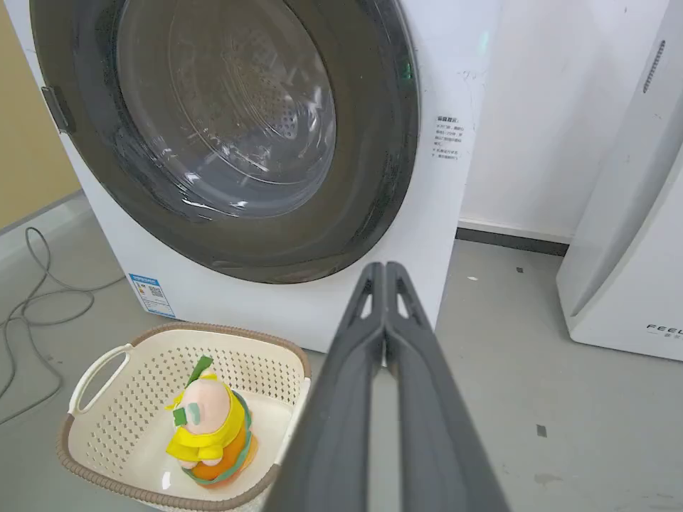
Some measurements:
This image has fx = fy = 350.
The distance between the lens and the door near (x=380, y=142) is 360 mm.
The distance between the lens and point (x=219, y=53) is 437 mm.
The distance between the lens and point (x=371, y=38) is 306 mm.
